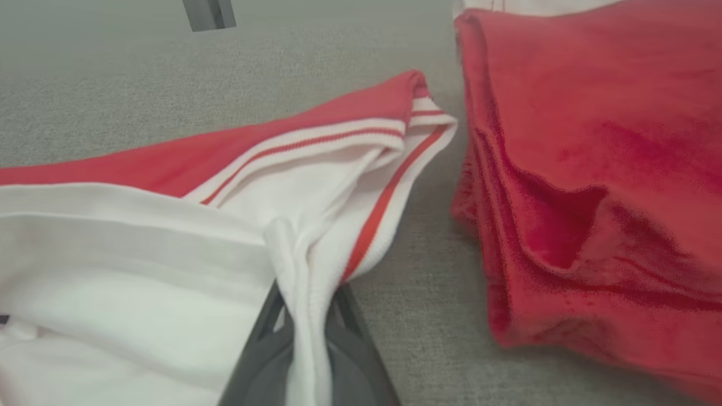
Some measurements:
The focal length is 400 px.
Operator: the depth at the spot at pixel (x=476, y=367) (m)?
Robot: 0.124 m
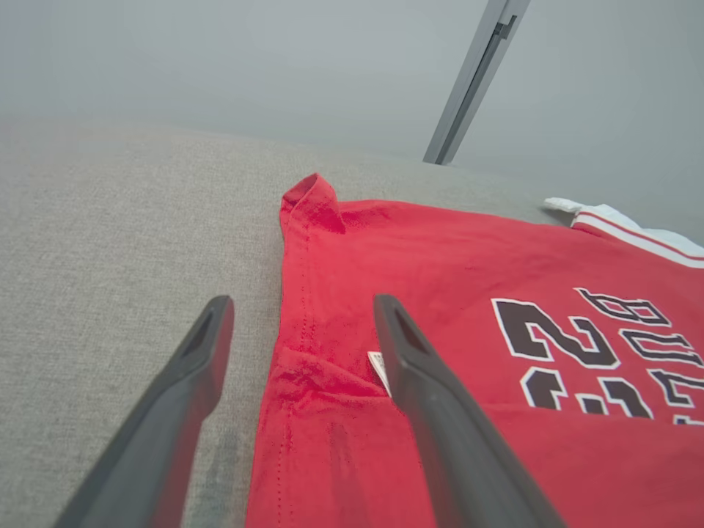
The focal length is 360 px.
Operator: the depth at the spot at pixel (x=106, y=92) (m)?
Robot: 0.564 m
